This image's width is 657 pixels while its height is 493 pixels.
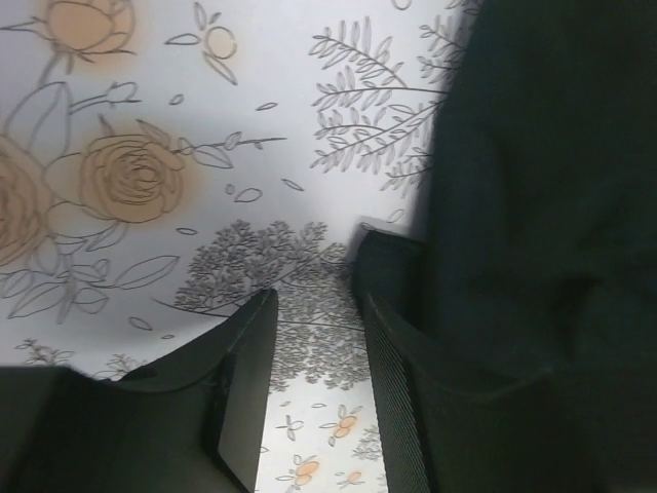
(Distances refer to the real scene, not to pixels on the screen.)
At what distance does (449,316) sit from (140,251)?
11.9cm

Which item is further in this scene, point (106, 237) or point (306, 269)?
point (306, 269)

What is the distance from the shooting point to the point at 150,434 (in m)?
0.051

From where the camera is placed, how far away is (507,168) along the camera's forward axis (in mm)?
151

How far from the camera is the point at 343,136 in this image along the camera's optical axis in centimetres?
13.1

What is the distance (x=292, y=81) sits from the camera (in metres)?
0.116

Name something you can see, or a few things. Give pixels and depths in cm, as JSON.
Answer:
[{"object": "black cloth", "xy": [544, 185], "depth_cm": 15.9}]

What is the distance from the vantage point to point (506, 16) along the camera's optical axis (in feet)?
0.412

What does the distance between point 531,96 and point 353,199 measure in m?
0.071

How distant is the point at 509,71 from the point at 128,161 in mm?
124

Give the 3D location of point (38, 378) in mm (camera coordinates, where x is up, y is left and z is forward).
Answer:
(-10, 23, 33)

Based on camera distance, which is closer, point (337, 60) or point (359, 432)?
point (337, 60)

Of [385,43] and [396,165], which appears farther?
[396,165]

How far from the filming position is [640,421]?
0.098 ft

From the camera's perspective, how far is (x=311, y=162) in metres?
0.131

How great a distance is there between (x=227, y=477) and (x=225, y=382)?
0.020 m

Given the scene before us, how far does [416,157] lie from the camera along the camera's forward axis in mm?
147

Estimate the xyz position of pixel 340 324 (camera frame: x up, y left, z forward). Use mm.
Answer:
(-32, -9, 174)
